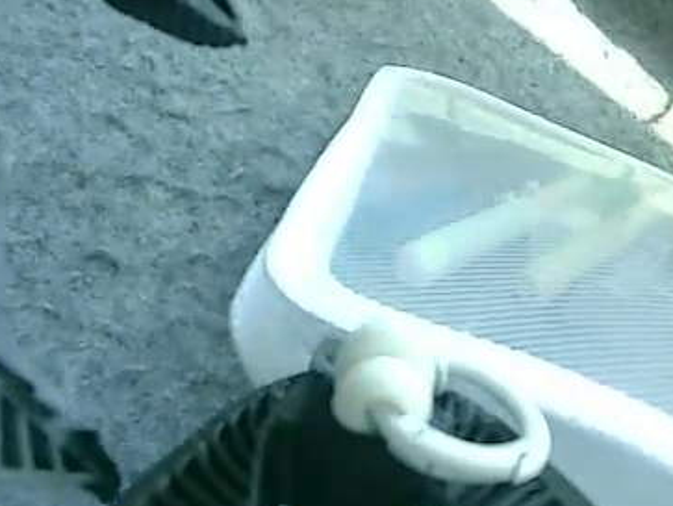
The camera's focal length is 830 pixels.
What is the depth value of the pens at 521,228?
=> Roughly 29.0 centimetres.
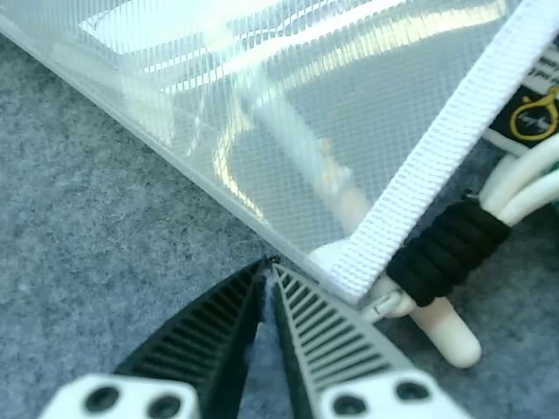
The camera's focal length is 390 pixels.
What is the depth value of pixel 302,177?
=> Roughly 13.3 centimetres.
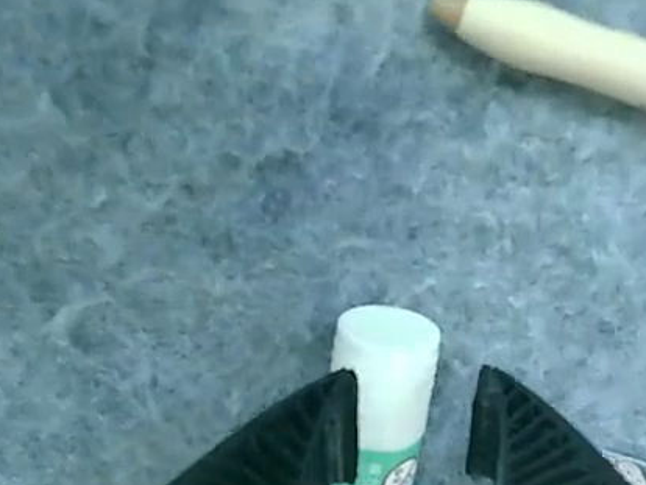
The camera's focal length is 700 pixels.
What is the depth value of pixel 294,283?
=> Roughly 14.4 centimetres.
